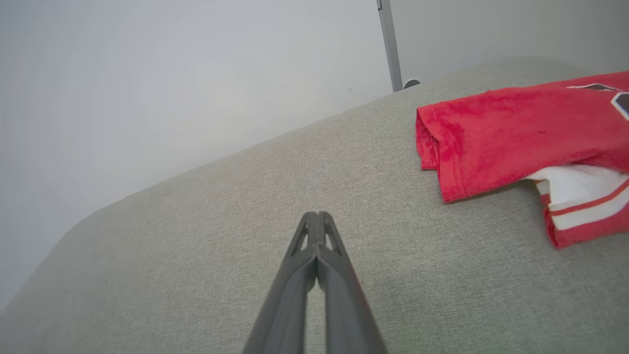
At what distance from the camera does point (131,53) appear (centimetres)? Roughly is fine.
54 cm.

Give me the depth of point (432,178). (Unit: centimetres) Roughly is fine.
23 cm.

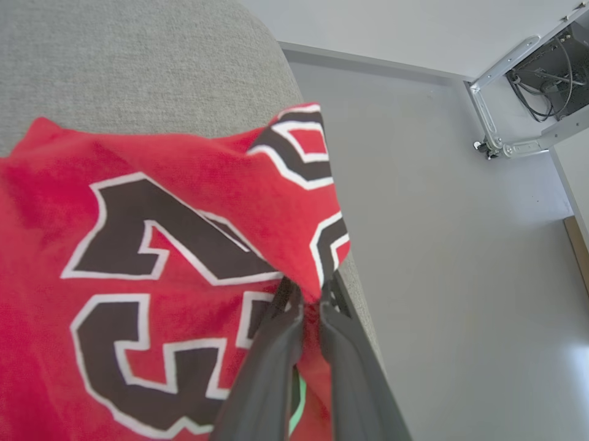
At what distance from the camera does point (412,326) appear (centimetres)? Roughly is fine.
48 cm.

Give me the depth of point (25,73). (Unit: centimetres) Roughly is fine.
19 cm.

